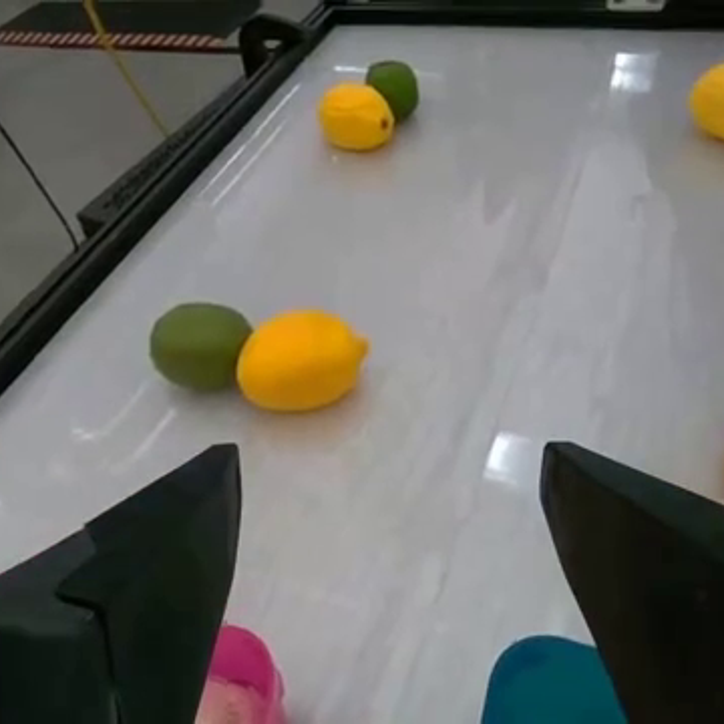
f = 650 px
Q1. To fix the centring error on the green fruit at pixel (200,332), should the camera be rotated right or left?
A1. left

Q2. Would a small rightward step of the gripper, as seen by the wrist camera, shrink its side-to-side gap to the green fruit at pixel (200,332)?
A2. no

